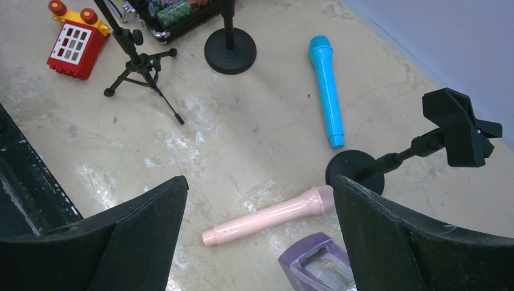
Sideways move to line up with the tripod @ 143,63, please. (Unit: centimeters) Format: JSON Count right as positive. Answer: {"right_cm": -19.3}
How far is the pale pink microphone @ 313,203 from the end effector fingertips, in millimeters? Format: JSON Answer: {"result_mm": 308}
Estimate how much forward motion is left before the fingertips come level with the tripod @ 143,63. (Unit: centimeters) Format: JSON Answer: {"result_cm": 31.9}
